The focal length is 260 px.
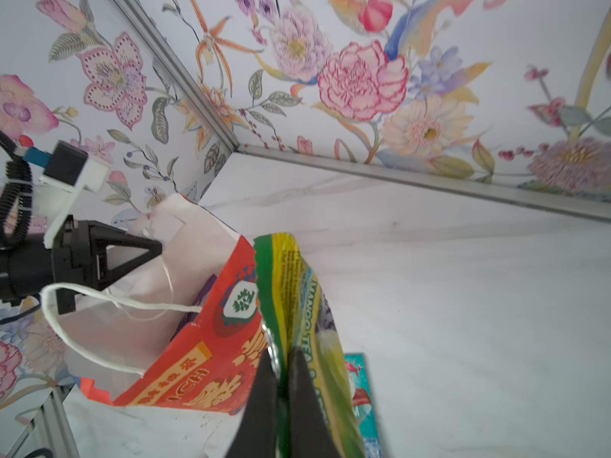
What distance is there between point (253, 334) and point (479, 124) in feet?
1.337

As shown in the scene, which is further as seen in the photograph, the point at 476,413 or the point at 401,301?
the point at 401,301

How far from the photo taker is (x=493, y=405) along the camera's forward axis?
1.044ft

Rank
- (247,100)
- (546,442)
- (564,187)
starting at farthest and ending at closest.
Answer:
(247,100)
(564,187)
(546,442)

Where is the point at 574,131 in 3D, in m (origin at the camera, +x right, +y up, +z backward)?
(0.329, 0.113, -0.348)

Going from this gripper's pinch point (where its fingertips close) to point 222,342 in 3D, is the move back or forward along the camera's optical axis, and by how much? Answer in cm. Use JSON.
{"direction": "forward", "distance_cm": 14.5}

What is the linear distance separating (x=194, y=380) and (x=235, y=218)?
40.7 centimetres

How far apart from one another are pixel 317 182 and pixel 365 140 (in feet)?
0.412

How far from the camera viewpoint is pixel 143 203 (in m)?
0.620

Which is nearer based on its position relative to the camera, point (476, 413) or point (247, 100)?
point (476, 413)

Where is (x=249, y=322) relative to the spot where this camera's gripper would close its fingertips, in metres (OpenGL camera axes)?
(-0.049, -0.042, -0.166)

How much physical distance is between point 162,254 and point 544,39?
486 millimetres

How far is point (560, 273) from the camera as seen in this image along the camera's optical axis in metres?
0.353

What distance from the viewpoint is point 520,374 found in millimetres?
323

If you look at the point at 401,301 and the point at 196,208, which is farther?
the point at 401,301

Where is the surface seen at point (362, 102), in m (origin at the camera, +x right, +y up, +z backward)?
(0.097, 0.204, -0.448)

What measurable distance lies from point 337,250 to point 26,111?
62.1 centimetres

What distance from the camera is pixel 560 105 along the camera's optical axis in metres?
0.332

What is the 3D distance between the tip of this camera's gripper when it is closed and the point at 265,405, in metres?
0.029

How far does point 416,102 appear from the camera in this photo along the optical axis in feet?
1.326

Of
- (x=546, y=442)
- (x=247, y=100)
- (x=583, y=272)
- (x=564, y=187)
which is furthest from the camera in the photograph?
(x=247, y=100)

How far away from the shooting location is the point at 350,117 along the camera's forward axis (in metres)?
0.485

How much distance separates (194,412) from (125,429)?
161 millimetres

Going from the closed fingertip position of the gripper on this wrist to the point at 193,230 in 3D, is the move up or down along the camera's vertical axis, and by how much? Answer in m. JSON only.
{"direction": "up", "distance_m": 0.046}

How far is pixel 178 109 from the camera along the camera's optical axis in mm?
635

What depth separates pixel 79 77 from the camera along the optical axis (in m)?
0.463

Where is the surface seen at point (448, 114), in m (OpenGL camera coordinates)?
(0.210, 0.159, -0.398)
